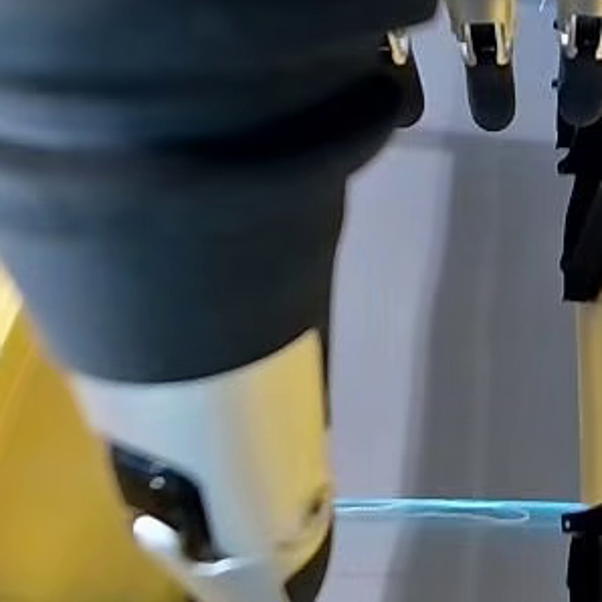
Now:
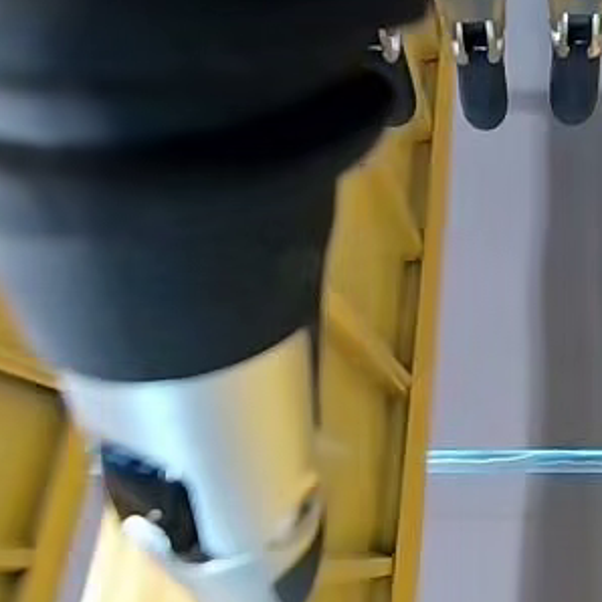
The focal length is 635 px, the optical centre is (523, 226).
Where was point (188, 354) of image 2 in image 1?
on the gripper
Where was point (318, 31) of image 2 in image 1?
on the gripper
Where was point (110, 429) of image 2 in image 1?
on the gripper
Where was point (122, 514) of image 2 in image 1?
on the gripper
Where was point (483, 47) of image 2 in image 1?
on the gripper
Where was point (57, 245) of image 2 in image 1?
on the gripper
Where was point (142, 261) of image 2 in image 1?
on the gripper
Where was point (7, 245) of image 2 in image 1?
on the gripper
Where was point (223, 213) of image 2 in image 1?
on the gripper
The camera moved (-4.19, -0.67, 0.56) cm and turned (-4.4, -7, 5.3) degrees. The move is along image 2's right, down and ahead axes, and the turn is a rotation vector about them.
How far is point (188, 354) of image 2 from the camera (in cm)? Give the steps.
In image 1: it moves with the camera, so can't triangulate
Depth by eye ≈ 7.0 cm
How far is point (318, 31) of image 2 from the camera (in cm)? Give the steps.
In image 1: it moves with the camera, so can't triangulate
Depth by eye ≈ 6.1 cm
